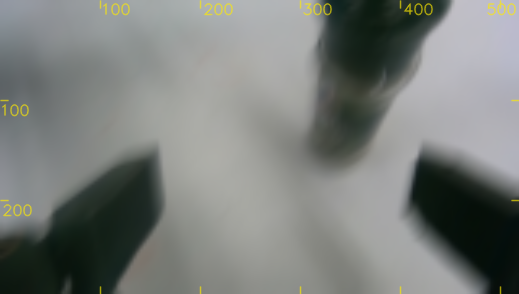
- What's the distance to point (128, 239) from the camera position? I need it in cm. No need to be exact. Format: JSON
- {"result_cm": 7}
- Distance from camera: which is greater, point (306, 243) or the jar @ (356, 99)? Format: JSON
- {"result": "point (306, 243)"}
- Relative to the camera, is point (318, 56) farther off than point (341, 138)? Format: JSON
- {"result": false}
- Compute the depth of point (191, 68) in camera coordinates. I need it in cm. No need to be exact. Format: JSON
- {"result_cm": 23}
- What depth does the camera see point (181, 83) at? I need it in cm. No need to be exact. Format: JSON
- {"result_cm": 22}
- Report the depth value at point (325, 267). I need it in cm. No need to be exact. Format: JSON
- {"result_cm": 14}
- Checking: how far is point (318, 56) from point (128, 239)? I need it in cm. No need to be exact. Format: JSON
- {"result_cm": 10}
